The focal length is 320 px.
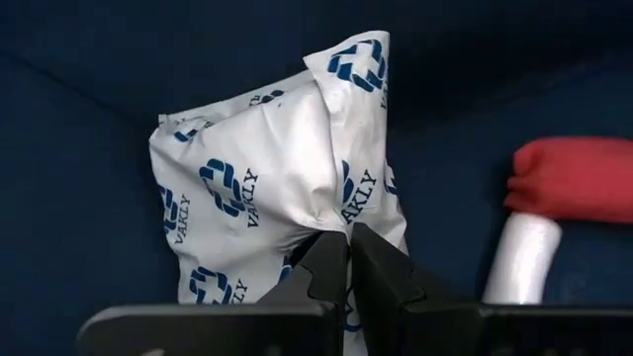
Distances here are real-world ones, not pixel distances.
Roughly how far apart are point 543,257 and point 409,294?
16.5 cm

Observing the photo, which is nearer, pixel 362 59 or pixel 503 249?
pixel 362 59

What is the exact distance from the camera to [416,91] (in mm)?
195

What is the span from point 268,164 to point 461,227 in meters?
0.160

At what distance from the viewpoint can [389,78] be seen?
18.3 cm

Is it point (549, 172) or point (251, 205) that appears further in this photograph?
point (549, 172)

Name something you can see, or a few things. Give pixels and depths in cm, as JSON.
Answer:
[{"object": "red roll", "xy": [574, 178], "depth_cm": 17.0}, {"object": "small white cylinder", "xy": [524, 261], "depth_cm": 18.2}]

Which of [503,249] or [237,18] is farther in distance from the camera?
[503,249]

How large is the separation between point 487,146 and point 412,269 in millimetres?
188

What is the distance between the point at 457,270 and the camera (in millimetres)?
210

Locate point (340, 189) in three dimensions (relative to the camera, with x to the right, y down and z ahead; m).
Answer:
(0.007, 0.003, 0.108)

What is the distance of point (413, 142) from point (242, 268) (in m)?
0.162

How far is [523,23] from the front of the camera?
163 millimetres

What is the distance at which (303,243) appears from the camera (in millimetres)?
110

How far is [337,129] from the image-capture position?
10.8 cm

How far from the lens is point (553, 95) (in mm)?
210

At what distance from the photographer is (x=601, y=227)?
19.0cm

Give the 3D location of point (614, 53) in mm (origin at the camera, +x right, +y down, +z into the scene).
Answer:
(175, -75, 188)
